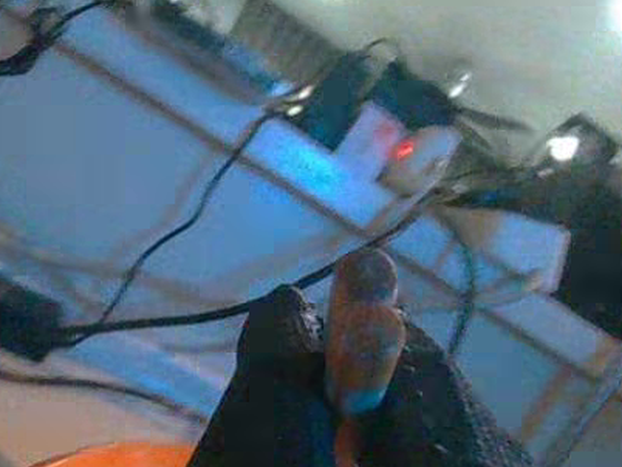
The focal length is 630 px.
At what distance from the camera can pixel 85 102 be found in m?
0.443

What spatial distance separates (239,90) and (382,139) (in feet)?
0.512

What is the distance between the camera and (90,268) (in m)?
0.465

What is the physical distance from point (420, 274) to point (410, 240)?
0.120ft

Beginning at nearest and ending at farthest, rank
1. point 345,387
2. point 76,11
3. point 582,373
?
point 345,387, point 76,11, point 582,373

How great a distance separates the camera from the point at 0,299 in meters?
0.410

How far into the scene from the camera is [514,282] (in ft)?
1.653

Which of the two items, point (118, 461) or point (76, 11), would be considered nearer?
point (118, 461)

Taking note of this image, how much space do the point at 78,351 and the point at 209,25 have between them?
254 mm

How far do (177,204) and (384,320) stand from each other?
411mm

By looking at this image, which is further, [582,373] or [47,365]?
[582,373]

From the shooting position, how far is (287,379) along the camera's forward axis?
0.236ft

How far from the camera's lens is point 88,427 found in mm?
386

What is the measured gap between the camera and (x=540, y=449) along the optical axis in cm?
54.9

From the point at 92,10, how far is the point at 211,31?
0.086 meters

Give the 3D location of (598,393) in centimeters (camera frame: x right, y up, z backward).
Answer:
(23.5, -13.2, -51.5)

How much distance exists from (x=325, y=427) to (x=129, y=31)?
1.369ft

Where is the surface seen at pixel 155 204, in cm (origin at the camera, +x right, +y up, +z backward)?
(-11.6, 2.0, -46.4)

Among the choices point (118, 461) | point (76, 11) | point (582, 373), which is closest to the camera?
point (118, 461)

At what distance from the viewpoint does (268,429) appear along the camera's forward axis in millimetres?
64

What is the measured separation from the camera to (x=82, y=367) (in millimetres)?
455

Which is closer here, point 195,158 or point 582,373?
point 195,158

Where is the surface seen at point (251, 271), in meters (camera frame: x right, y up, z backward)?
(-0.047, -0.031, -0.491)
